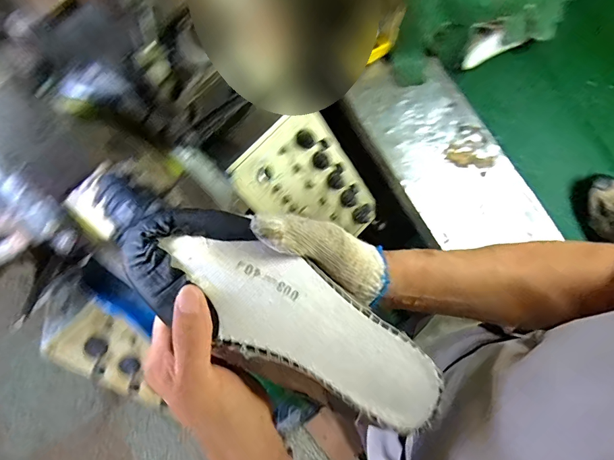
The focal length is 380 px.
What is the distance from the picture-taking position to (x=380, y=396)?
0.285 m

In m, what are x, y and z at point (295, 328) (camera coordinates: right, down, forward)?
(-0.009, 0.072, 0.278)

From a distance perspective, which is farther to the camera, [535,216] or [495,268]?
[535,216]

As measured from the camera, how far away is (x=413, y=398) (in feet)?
0.951

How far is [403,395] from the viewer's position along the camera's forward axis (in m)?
0.289

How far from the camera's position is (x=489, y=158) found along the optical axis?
82.5 cm

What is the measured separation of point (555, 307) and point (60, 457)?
5.700 ft

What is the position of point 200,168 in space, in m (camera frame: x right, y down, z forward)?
(-0.141, -0.080, 0.500)

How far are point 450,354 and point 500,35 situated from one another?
2.443 ft

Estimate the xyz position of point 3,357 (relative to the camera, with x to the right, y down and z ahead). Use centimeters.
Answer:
(-111.2, 46.8, 139.0)

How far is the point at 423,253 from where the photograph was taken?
0.342 metres

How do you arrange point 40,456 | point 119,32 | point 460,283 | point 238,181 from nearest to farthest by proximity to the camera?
point 460,283, point 119,32, point 238,181, point 40,456

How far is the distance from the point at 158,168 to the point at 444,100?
0.648 metres

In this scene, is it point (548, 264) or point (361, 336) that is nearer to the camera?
point (361, 336)

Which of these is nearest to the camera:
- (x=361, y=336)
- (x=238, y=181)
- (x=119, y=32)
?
(x=361, y=336)

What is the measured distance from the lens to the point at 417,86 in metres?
0.852

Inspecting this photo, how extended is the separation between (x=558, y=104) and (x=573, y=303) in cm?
74.5

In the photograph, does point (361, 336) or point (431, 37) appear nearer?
point (361, 336)

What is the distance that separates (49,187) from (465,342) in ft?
1.508

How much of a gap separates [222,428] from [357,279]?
14.4cm

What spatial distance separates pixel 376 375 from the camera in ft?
0.946

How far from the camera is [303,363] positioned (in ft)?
0.910

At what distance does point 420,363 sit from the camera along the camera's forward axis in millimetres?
298
